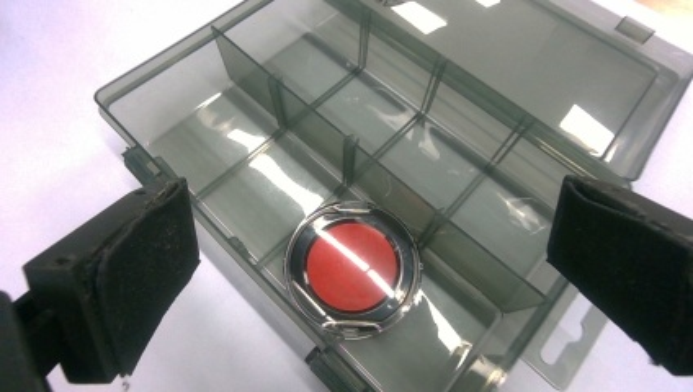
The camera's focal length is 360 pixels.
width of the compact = 61 millimetres
